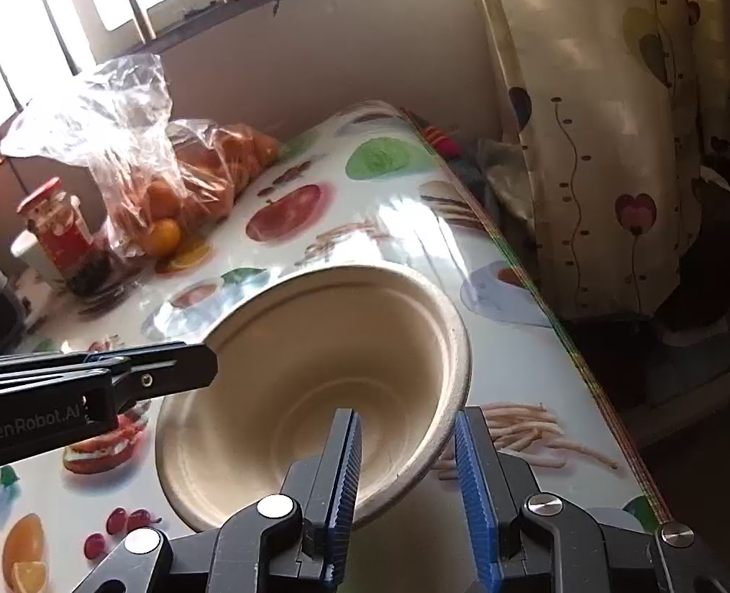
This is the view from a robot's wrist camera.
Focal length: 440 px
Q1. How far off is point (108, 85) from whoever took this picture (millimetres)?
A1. About 424 mm.

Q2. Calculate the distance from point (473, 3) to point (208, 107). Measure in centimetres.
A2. Straight line: 41.1 cm.

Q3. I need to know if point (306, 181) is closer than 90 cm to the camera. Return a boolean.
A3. true

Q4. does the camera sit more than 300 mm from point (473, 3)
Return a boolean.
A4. true

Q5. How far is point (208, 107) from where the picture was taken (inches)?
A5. It's 22.9 in away.

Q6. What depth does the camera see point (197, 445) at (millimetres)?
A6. Roughly 171 mm.

